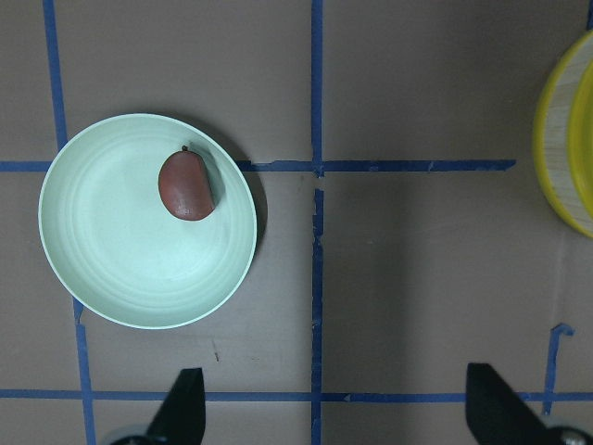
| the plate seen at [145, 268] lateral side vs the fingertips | Left |
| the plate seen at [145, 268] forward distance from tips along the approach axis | 10.3 inches |
